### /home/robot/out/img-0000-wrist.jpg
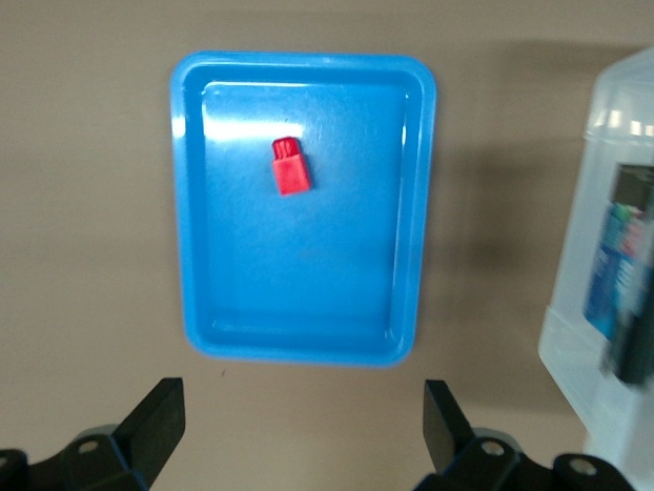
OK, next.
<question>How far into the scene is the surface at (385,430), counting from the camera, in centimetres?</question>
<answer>It's about 52.0 centimeters away.</answer>
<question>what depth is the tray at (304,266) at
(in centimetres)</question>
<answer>The tray at (304,266) sits about 47.3 centimeters away.</answer>
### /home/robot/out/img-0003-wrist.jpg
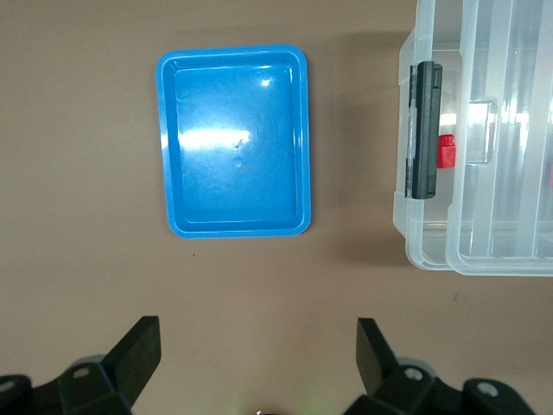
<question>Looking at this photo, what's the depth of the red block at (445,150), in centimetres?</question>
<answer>The camera is 56.7 centimeters from the red block at (445,150).</answer>
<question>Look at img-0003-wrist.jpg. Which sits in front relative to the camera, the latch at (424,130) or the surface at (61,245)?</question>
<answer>That would be the latch at (424,130).</answer>
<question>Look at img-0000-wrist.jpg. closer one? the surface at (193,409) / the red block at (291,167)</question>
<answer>The red block at (291,167), it seems.</answer>
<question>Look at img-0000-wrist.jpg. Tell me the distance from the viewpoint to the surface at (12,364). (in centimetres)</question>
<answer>The surface at (12,364) sits about 52.3 centimeters away.</answer>
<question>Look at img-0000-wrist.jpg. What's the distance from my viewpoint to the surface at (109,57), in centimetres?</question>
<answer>Somewhere near 42.7 centimeters.</answer>
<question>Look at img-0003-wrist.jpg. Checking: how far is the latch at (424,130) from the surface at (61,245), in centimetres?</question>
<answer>It's about 68.1 centimeters.</answer>
